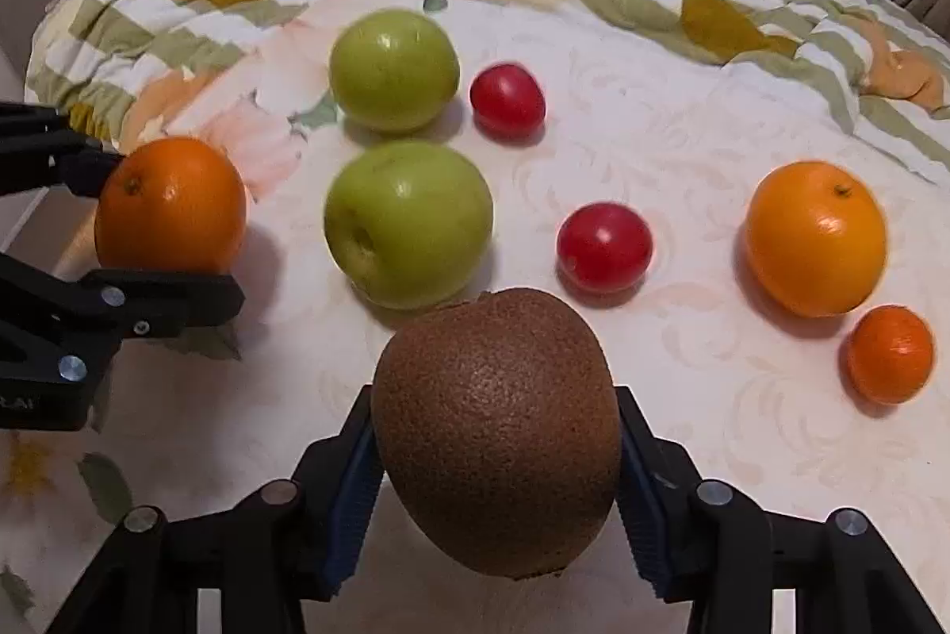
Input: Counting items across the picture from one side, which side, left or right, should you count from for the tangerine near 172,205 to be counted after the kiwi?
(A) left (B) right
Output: B
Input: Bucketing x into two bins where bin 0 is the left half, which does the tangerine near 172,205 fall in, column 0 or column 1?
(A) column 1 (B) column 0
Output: B
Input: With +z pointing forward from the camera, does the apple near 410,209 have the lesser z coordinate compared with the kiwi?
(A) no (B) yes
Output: A
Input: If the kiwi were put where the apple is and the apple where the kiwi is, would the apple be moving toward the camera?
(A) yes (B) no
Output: A
